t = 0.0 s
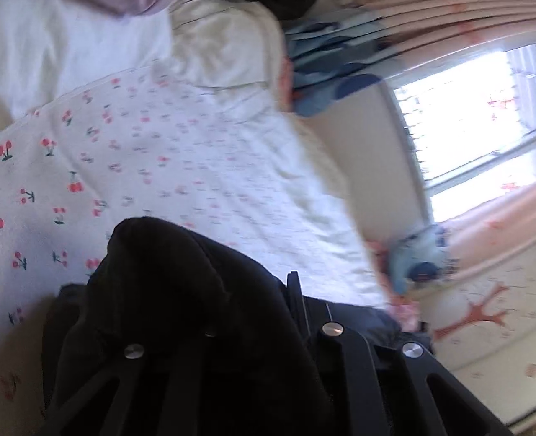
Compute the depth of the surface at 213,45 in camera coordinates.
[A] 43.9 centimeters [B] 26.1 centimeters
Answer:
[A]
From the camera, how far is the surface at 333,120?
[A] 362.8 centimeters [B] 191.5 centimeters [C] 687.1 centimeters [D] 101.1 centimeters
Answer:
[D]
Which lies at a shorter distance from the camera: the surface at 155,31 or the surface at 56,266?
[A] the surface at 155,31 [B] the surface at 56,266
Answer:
[B]
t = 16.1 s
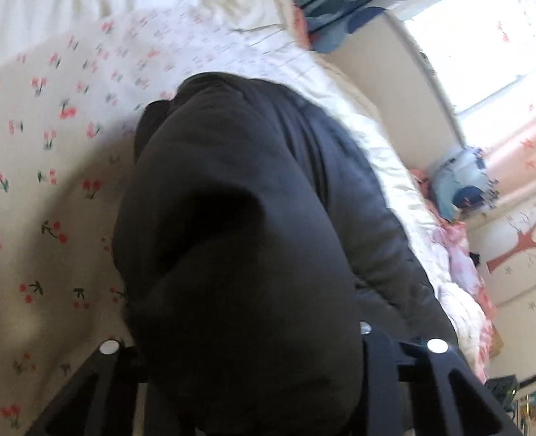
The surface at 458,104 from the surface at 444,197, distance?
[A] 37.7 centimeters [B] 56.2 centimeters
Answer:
[B]
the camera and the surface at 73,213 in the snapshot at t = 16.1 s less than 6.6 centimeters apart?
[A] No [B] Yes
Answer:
[A]
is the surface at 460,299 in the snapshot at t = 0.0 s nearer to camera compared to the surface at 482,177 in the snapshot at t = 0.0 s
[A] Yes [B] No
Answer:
[B]
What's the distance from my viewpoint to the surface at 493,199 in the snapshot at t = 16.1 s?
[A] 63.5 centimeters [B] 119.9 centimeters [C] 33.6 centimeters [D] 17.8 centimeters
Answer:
[B]
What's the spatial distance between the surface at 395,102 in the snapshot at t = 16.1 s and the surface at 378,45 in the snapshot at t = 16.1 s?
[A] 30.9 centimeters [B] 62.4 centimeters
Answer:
[A]
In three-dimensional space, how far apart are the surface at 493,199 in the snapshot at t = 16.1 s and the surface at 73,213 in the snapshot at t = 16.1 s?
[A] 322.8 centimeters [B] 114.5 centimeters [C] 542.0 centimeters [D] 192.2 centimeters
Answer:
[D]
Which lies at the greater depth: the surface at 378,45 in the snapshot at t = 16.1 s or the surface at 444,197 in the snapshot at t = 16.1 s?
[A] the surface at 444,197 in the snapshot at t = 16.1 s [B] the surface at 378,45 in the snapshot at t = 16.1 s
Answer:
[A]
